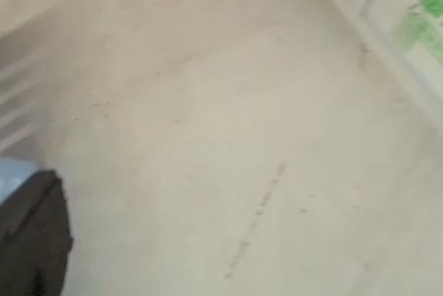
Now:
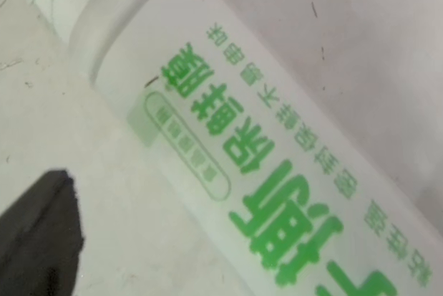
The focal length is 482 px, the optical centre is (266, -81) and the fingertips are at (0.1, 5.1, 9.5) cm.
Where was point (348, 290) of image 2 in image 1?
out of view
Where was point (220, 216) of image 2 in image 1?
out of view
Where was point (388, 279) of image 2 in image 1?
out of view
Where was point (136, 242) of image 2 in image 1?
[363, 158]
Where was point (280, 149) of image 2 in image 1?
out of view
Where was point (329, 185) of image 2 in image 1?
out of view
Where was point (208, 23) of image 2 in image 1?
out of view
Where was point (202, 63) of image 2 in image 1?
out of view
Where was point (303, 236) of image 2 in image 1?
out of view
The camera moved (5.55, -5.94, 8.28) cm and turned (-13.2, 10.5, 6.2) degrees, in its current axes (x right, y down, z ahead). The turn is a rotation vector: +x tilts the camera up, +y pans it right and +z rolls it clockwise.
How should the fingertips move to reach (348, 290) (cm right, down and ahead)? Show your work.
Same point in image 1: out of view, so can't triangulate
Depth ≈ 11.4 cm
Right of the camera ≈ 1.9 cm
Down from the camera ≈ 8.2 cm
Offset = (right, down, depth) − fingertips = (1.9, 8.2, 11.4) − (0.1, 5.1, 9.5) = (1.8, 3.1, 1.9) cm
Would the fingertips close on that exact spot? no
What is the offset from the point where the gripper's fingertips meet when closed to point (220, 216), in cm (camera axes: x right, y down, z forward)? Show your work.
Same point in image 1: out of view, so can't triangulate
Depth ≈ 12.3 cm
Right of the camera ≈ -1.2 cm
Down from the camera ≈ 7.1 cm
Offset = (right, down, depth) − fingertips = (-1.2, 7.1, 12.3) − (0.1, 5.1, 9.5) = (-1.3, 2.0, 2.8) cm
Would the fingertips close on that exact spot? no
